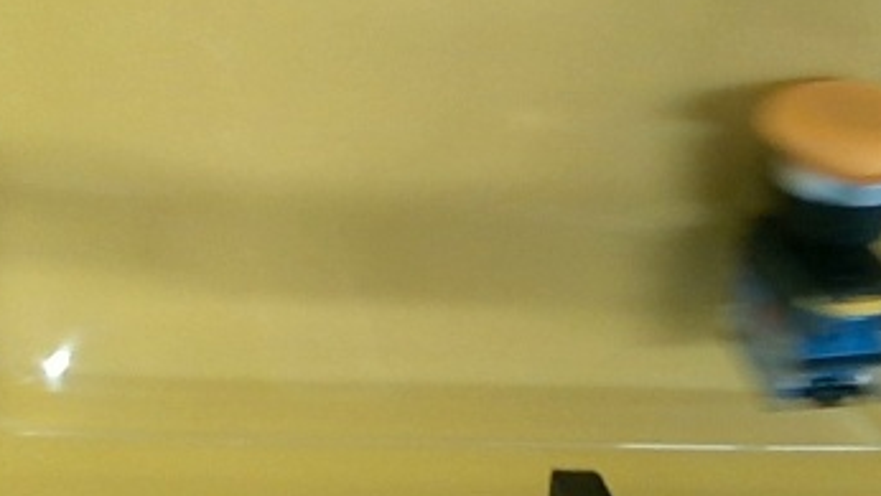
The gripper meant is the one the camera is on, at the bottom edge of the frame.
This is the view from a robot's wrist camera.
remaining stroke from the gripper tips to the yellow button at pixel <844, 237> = 0.066 m.
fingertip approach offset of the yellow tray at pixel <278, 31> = 0.076 m.
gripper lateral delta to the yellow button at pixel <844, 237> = 0.129 m to the right.
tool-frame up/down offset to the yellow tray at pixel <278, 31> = 0.076 m up.
